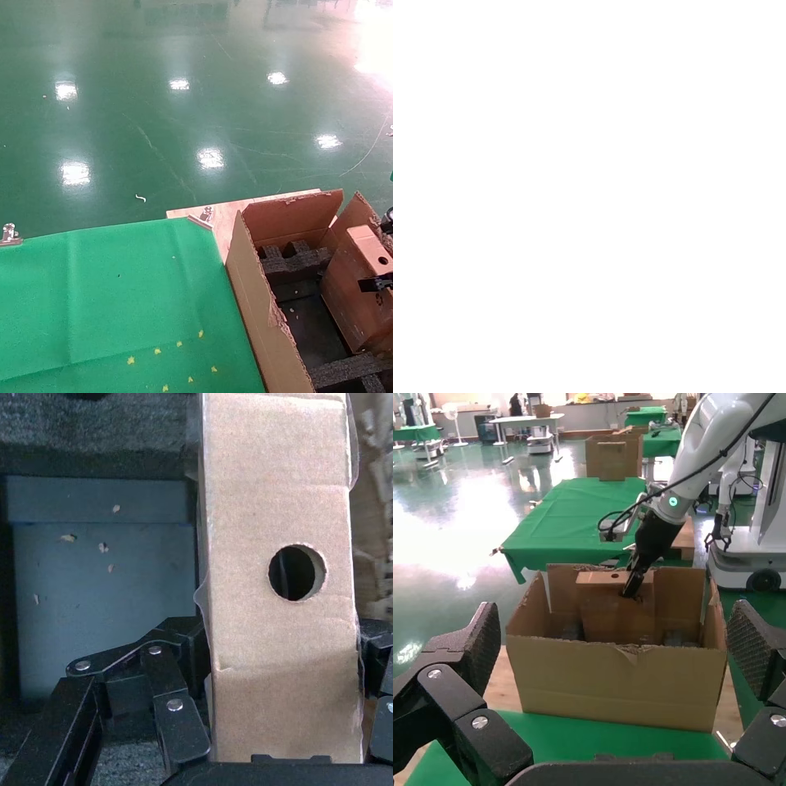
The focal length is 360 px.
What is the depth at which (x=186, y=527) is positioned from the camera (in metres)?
0.360

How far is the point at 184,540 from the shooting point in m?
0.362

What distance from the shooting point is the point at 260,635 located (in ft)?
0.383

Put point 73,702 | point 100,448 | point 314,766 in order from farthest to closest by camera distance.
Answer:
point 100,448 → point 73,702 → point 314,766

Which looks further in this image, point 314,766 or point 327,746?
point 327,746

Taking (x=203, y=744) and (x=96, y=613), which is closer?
(x=203, y=744)

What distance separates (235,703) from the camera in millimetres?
117

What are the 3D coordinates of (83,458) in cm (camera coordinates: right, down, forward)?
(-8.5, -10.1, 29.3)

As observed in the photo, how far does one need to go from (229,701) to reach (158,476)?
25.8 cm

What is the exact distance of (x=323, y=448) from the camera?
11.6 cm

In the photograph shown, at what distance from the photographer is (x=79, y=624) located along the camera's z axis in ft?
1.195

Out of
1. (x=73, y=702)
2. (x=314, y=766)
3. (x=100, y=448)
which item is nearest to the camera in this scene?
(x=314, y=766)

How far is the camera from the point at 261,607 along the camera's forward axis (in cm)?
11.6

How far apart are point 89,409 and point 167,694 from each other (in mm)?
242

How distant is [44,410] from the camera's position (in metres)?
0.265

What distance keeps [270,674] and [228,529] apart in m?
0.050

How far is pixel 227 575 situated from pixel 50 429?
0.218 meters

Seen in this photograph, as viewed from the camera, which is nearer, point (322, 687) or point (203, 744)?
point (203, 744)

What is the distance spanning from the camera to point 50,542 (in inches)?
14.00

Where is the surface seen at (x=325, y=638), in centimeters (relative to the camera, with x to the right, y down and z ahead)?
(4.4, 1.7, 11.6)

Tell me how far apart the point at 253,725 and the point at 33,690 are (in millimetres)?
307

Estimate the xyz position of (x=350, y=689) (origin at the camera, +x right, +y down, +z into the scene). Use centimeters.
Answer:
(5.3, 3.5, 11.6)

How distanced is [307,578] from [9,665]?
0.336 meters
